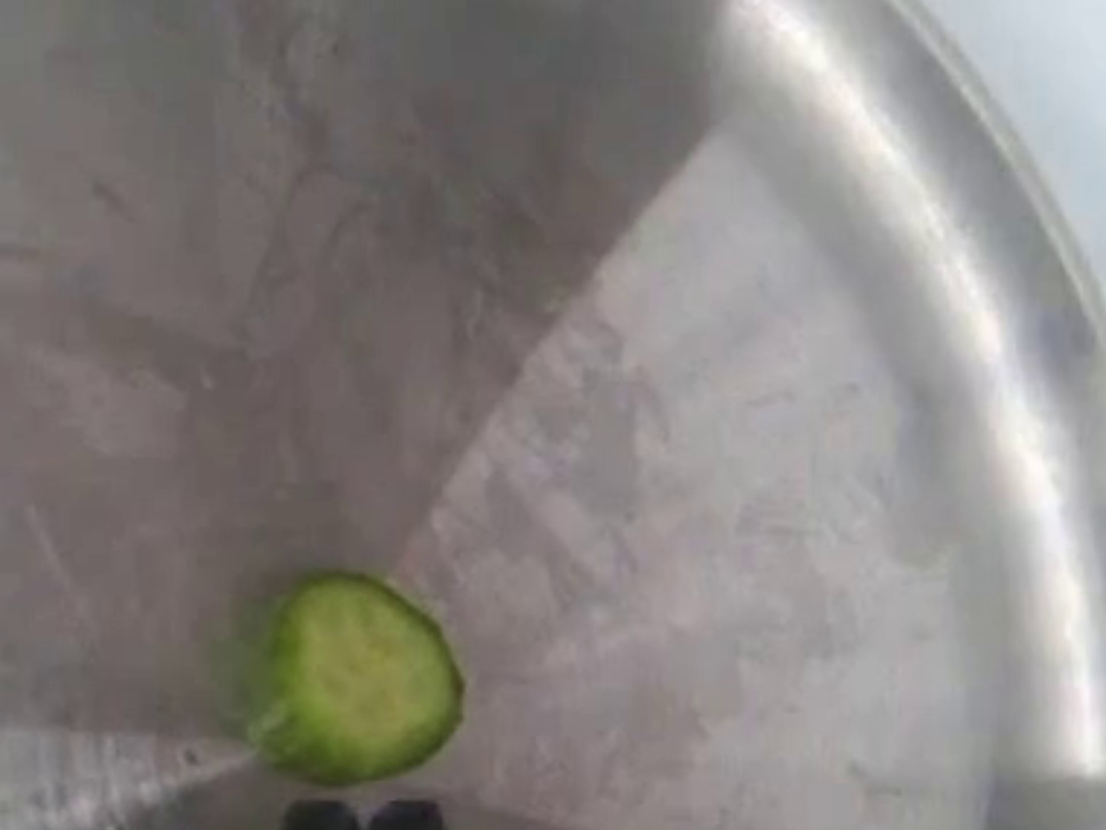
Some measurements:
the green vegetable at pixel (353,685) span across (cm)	2.4
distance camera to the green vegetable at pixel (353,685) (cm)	15.4
